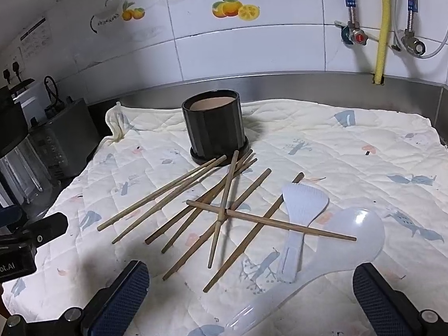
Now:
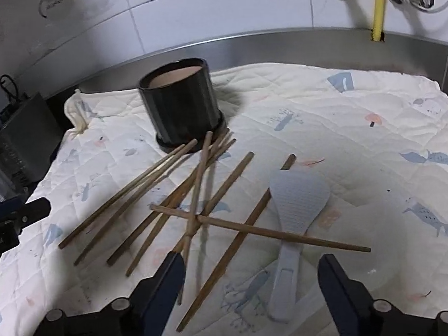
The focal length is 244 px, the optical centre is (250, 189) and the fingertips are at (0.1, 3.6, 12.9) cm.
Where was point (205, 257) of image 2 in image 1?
[228, 241]
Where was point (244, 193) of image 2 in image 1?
[262, 198]
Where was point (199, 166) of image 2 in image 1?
[228, 175]
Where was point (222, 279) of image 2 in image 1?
[242, 256]
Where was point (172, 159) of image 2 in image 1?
[204, 169]
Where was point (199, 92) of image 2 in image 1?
[232, 118]
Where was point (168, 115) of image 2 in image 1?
[207, 134]
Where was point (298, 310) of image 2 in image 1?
[299, 277]
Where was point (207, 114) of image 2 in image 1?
[236, 137]
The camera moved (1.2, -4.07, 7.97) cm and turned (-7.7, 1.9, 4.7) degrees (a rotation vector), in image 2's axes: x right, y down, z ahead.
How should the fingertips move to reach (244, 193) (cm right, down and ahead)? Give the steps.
Same point in image 1: (262, 198)
Lens distortion: small
Without the rotation = (262, 198) rotated by (7.7, -1.9, -4.7) degrees = (253, 164)
Parallax in y = 164 - 193 = -29 px
Pixels from centre = 164 - 189 = -25 px
Depth = (focal length * move down - pixels from centre * move ahead) / parallax = (244 * (-4.07) - (-25) * 7.97) / (-29) = (-993.08 - (-199.25)) / (-29) = -793.83 / (-29) = 27.4 cm
Right of the camera = (x - centre x) * depth / focal length = (244 - 250) * 27.4 / 244 = -0.7 cm
Down from the camera = (y - centre y) * depth / focal length = (193 - 189) * 27.4 / 244 = 0.4 cm
From the fingertips = (right, down, depth) - fingertips = (-0.7, 0.4, 27.4) - (0.1, 3.6, 12.9) = (-0.8, -3.2, 14.5) cm
If I closed now, would that point be between the fingertips? no
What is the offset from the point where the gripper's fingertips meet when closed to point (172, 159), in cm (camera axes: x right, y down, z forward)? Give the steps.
Same point in image 1: (204, 169)
Lens distortion: too large to triangulate
Depth: about 32.3 cm
Right of the camera: about -10.7 cm
Down from the camera: about -4.2 cm
From the fingertips = (right, down, depth) - fingertips = (-10.7, -4.2, 32.3) - (0.1, 3.6, 12.9) = (-10.8, -7.8, 19.4) cm
If I closed now, would that point be between the fingertips? no
